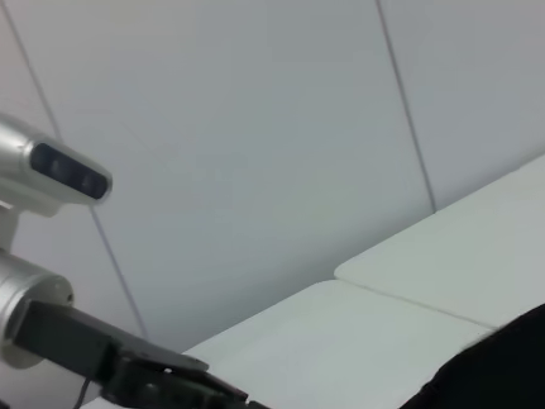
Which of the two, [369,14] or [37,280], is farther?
[369,14]

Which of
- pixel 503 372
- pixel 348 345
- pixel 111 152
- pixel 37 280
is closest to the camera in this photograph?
pixel 37 280

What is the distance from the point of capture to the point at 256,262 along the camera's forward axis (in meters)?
0.889

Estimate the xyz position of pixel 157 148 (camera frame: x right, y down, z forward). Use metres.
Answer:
(-0.123, -0.059, 0.822)

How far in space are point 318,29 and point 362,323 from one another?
0.336 metres

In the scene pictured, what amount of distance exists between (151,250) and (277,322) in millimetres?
161

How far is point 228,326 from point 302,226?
146mm

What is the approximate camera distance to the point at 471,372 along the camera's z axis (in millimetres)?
580

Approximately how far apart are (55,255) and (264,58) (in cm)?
30.7

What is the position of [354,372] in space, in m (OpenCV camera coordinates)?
(0.070, 0.144, 0.647)

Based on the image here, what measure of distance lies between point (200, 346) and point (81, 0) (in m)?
0.372

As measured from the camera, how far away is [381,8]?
886 millimetres

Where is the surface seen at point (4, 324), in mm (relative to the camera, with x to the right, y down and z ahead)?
(-155, 70, 445)

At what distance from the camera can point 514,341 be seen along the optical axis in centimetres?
60.4

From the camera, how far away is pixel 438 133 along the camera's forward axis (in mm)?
949

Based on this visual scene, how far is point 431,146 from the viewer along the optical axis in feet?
3.115

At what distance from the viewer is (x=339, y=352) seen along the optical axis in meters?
0.693

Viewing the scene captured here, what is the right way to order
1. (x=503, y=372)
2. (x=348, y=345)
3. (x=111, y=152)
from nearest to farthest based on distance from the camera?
(x=503, y=372)
(x=348, y=345)
(x=111, y=152)

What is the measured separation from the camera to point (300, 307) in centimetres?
82.3

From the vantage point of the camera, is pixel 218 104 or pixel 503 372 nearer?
pixel 503 372

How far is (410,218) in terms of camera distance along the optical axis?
0.954m

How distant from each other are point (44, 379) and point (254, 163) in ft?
1.070
